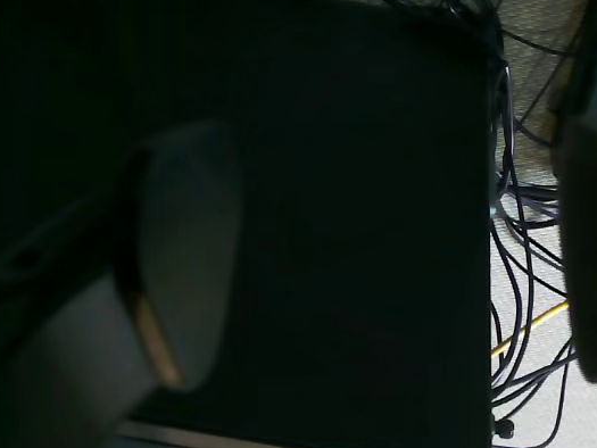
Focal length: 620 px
What's the depth to the spot at pixel 332,420? In cm, please. Reply in plain English.
=> It's roughly 27.8 cm from the lens.
Checking: how far is the spot at pixel 74,322 from my camera right now? In cm, please. Reply in plain English.
=> 8.1 cm or so.
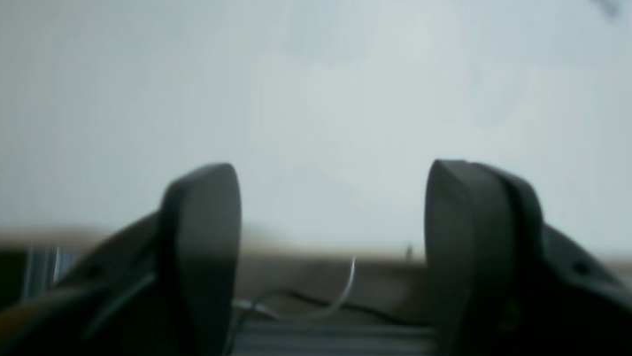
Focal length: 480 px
What's the depth to the spot at pixel 144,131? In cm, please. Reply in plain English.
=> It's roughly 18.4 cm from the lens.
Checking: how far is the spot at pixel 293,199 from my camera right now? In cm, please. Reply in plain English.
=> 17.2 cm or so.
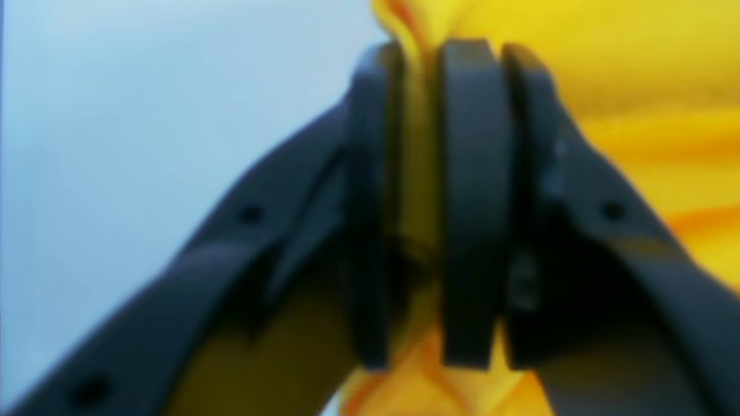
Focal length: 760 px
What's the depth to the spot at pixel 239,9? In cm, please. Reply in plain English.
=> It's roughly 30.8 cm from the lens.
Checking: how far is the spot at pixel 207,305 from my camera right now? In cm, please. Reply in plain English.
=> 7.4 cm or so.
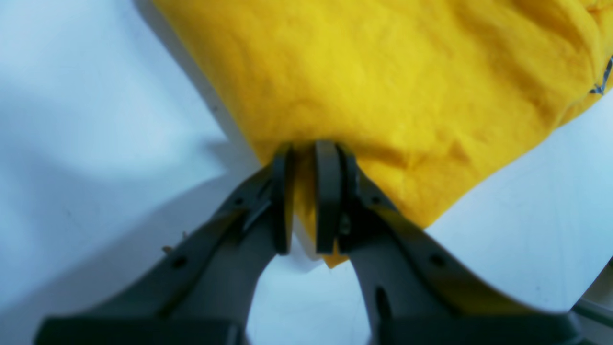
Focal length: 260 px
What's the depth to the spot at pixel 16,184? In cm, please. Reply in plain English.
=> It's roughly 11.5 cm from the lens.
Checking: how far is the spot at pixel 323,163 from my camera right now? In cm, please. Reply in plain English.
=> 9.7 cm or so.
